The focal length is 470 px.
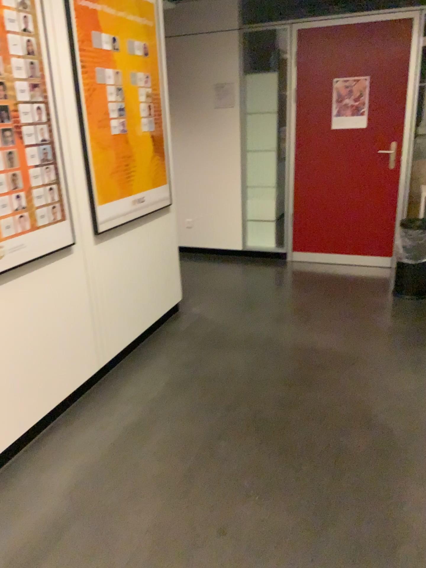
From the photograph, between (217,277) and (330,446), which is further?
(217,277)

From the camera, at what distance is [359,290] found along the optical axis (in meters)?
3.95

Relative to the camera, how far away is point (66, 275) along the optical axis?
7.82 ft

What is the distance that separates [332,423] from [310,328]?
1.08m

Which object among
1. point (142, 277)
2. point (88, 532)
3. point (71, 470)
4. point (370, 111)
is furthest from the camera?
point (370, 111)

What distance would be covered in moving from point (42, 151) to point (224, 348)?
164cm

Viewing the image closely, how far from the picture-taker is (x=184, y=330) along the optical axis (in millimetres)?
3373

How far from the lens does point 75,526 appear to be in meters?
1.77

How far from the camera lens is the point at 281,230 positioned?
4832 millimetres

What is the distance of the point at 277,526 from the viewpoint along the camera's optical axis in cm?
173

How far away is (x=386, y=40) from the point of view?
3.94m

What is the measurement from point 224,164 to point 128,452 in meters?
3.31

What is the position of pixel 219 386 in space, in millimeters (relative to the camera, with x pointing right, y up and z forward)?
(43, -606, 2658)

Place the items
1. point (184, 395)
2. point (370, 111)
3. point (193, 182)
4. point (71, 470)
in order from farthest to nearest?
point (193, 182)
point (370, 111)
point (184, 395)
point (71, 470)

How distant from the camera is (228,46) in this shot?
4.41 metres

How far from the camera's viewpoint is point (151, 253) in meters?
3.22

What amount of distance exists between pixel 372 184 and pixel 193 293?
1.92 m

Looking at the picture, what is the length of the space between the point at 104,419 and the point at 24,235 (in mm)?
993

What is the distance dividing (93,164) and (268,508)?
184cm

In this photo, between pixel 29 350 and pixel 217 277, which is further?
pixel 217 277

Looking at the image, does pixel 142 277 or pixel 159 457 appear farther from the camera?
pixel 142 277

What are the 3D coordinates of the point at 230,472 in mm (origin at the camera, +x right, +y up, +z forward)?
(79, -822, 2004)

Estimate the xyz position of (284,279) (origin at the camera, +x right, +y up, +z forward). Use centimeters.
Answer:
(65, -2, 427)
